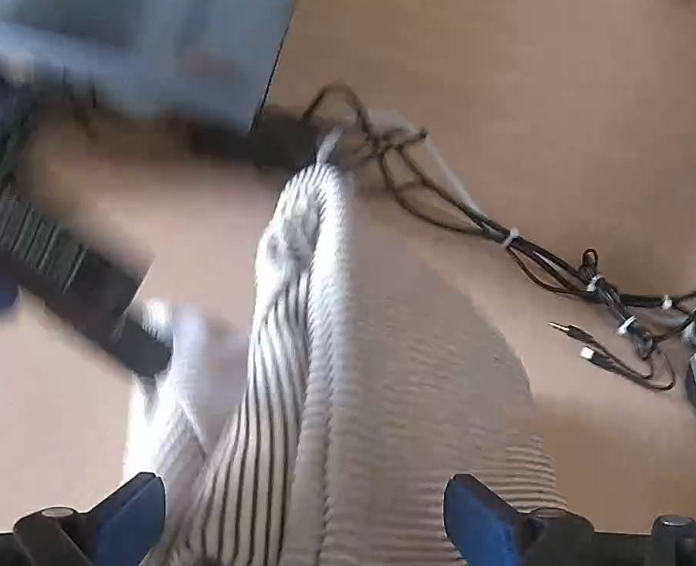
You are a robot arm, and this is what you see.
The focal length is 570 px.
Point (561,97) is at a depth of 440 mm.
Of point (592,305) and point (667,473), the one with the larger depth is point (592,305).
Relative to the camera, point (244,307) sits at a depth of 333 mm.
